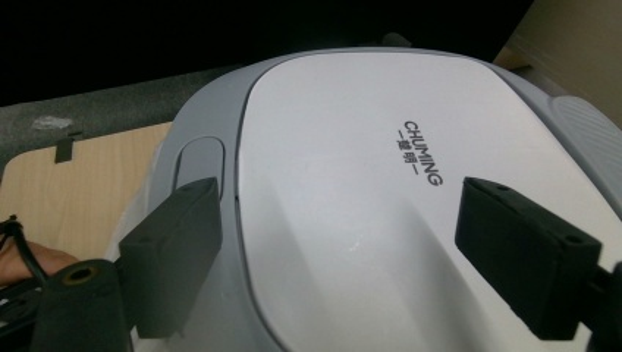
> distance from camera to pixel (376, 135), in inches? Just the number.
5.8
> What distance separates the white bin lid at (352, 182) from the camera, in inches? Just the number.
5.1
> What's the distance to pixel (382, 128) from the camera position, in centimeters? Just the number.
15.0
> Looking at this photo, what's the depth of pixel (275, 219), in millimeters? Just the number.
118
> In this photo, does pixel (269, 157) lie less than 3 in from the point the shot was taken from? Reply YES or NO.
NO.
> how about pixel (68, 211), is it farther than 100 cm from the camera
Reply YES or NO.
NO.
